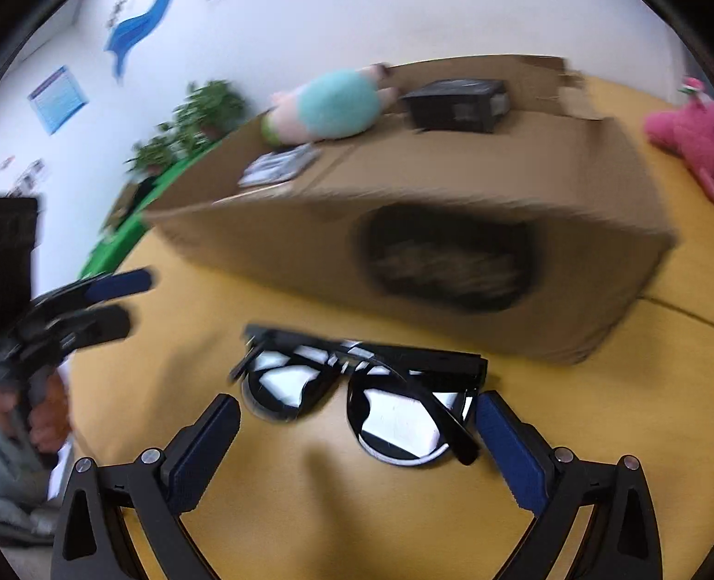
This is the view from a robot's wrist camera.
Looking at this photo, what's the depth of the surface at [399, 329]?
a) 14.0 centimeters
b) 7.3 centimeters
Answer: a
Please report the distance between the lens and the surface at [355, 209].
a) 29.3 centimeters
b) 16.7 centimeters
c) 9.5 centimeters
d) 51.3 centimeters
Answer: c
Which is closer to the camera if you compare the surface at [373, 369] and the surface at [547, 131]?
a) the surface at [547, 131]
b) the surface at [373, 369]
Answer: b
